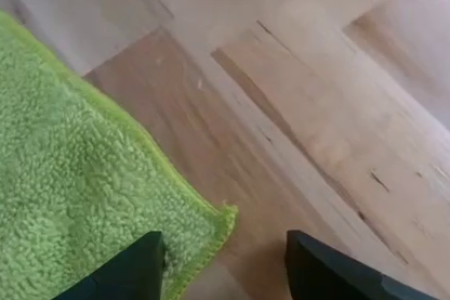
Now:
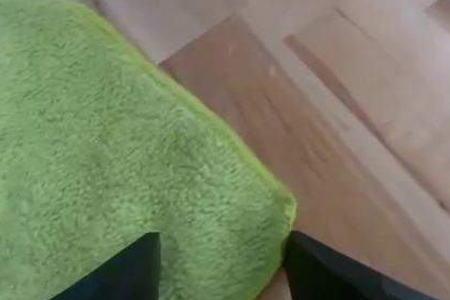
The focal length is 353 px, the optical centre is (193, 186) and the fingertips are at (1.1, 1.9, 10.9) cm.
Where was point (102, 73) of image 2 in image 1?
[20, 83]
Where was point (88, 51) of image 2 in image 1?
[5, 60]
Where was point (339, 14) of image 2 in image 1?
[263, 30]
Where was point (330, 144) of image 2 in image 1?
[254, 155]
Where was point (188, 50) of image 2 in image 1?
[115, 62]
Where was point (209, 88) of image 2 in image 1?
[135, 100]
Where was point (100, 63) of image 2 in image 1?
[18, 73]
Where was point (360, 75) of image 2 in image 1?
[284, 89]
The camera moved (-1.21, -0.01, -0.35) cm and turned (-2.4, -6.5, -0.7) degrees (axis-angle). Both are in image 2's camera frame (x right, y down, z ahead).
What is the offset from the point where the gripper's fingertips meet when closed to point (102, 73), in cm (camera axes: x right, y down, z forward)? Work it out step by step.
Same point in image 1: (20, 83)
Lens distortion: small
Corrected for the turn = (20, 83) rotated by (2.4, 6.5, 0.7) degrees = (67, 70)
Shift in x = 67 - 102 = -35 px
Pixels from centre = 67 - 193 = -126 px
Depth = (focal length · move right - pixels from centre · move ahead) / shift = (353 · (-1.21) - (-126) · (-0.35)) / (-35) = (-427.13 - 44.1) / (-35) = -471.23 / (-35) = 13.5 cm
Right of the camera = (x - centre x) · depth / focal length = (102 - 193) · 13.5 / 353 = -3.5 cm
Down from the camera = (y - centre y) · depth / focal length = (73 - 186) · 13.5 / 353 = -4.3 cm
From the fingertips = (right, down, depth) - fingertips = (-3.5, -4.3, 13.5) - (1.1, 1.9, 10.9) = (-4.6, -6.2, 2.6) cm
Between the fingers? no
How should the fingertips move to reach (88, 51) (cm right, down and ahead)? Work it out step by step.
Same point in image 1: (5, 60)
Lens distortion: small
Corrected for the turn = (5, 60) rotated by (2.4, 6.5, 0.7) degrees = (53, 48)
Shift in x = 53 - 88 = -35 px
Pixels from centre = 53 - 193 = -140 px
Depth = (focal length · move right - pixels from centre · move ahead) / shift = (353 · (-1.21) - (-140) · (-0.35)) / (-35) = (-427.13 - 49) / (-35) = -476.13 / (-35) = 13.6 cm
Right of the camera = (x - centre x) · depth / focal length = (88 - 193) · 13.6 / 353 = -4.0 cm
Down from the camera = (y - centre y) · depth / focal length = (51 - 186) · 13.6 / 353 = -5.2 cm
From the fingertips = (right, down, depth) - fingertips = (-4.0, -5.2, 13.6) - (1.1, 1.9, 10.9) = (-5.1, -7.1, 2.7) cm
Between the fingers? no
